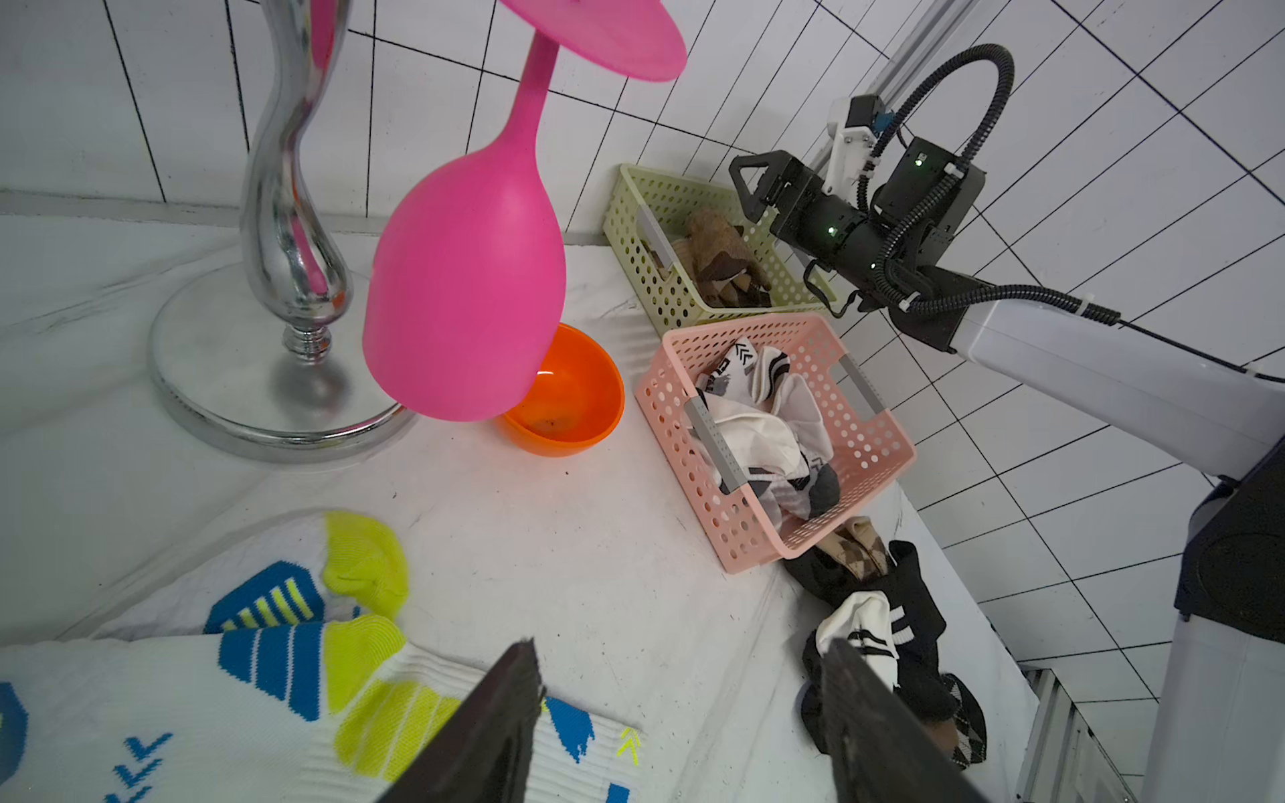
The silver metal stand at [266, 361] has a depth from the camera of 0.28 meters.
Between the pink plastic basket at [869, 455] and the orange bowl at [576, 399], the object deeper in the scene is the pink plastic basket.
